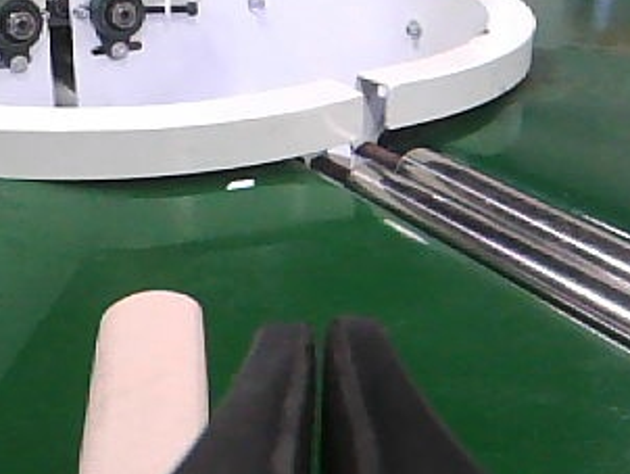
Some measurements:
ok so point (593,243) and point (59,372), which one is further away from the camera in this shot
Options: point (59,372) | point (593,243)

point (593,243)

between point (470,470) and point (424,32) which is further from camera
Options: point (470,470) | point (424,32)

point (424,32)

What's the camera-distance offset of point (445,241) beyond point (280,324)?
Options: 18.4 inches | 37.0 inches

18.4 inches

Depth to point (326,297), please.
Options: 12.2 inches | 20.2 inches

20.2 inches

